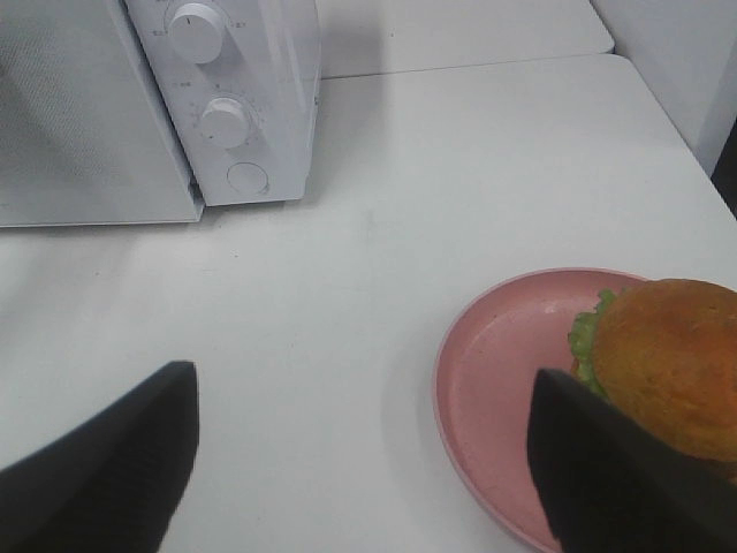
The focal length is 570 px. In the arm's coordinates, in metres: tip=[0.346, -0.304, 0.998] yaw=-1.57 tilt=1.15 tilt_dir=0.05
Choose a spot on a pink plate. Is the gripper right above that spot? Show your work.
Pink plate: at (495, 403)
Going straight down, the gripper lands: below the image
Offset right in the image ≈ 0.068 m
Offset up in the image ≈ 0.136 m
Image right, in the arm's axes = (cos(yaw), sin(yaw)) = (cos(-1.57), sin(-1.57)) = (0.001, -1.000)
Image up, in the arm's axes = (-sin(yaw), cos(yaw)) = (1.000, 0.001)
Move = offset right · image right + offset up · image up = 0.068 · (0.001, -1.000) + 0.136 · (1.000, 0.001) = (0.136, -0.068) m
Target = tip + move = (0.346, -0.304) + (0.136, -0.068) = (0.482, -0.372) m
Distance to move = √(0.136² + (-0.068)²) = 0.152 m
Lined up (within 0.02 m)? 0.152 ≥ 0.02, so no
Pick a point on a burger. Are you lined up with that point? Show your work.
Burger: at (674, 358)
Going straight down, the gripper lands: below the image
Offset right in the image ≈ 0.150 m
Offset up in the image ≈ 0.112 m
Image right, in the arm's axes = (cos(yaw), sin(yaw)) = (cos(-1.57), sin(-1.57)) = (0.001, -1.000)
Image up, in the arm's axes = (-sin(yaw), cos(yaw)) = (1.000, 0.001)
Move = offset right · image right + offset up · image up = 0.150 · (0.001, -1.000) + 0.112 · (1.000, 0.001) = (0.112, -0.150) m
Target = tip + move = (0.346, -0.304) + (0.112, -0.150) = (0.458, -0.454) m
Distance to move = √(0.112² + (-0.150)²) = 0.187 m
Lined up (within 0.02 m)? 0.187 ≥ 0.02, so no
